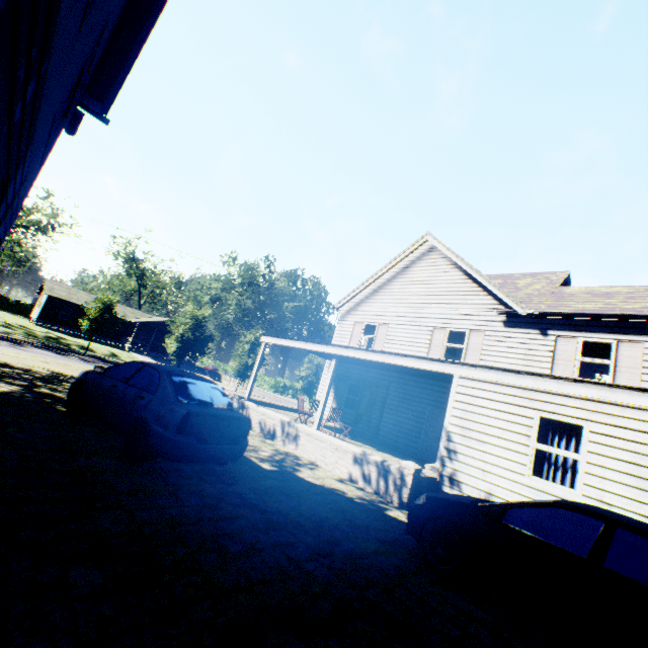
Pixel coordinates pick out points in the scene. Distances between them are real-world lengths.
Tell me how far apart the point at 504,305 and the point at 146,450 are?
14171mm

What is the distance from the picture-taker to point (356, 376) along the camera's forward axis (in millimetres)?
18062

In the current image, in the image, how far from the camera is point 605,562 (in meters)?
3.58

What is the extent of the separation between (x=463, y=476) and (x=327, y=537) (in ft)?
16.6

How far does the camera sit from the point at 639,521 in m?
3.93

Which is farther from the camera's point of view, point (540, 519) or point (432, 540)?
point (432, 540)

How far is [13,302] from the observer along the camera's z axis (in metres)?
57.6

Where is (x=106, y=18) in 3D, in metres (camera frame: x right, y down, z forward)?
(-3.41, -4.79, 5.08)

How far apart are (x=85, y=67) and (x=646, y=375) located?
1638cm

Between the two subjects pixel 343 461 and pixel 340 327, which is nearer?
pixel 343 461

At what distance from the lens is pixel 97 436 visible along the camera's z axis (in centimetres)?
630

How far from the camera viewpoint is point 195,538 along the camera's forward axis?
12.6 feet

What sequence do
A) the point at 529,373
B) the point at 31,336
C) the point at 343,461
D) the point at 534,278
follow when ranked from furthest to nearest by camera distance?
the point at 31,336 > the point at 534,278 > the point at 343,461 > the point at 529,373

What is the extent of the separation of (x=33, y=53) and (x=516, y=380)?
9763 mm

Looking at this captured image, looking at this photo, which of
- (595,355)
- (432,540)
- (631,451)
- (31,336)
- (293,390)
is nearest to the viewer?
(432,540)

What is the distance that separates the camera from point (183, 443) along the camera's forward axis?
5.34 metres

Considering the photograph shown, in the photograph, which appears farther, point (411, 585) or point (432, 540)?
point (432, 540)

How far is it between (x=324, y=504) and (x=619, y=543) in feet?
14.3

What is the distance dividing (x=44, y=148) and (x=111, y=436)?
5.45m

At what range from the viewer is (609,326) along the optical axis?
11.5 meters

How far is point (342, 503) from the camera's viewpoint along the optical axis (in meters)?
6.67

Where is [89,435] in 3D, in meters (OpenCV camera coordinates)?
(-4.50, 2.15, 6.23)

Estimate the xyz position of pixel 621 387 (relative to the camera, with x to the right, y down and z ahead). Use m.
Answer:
(6.34, 1.35, 6.91)
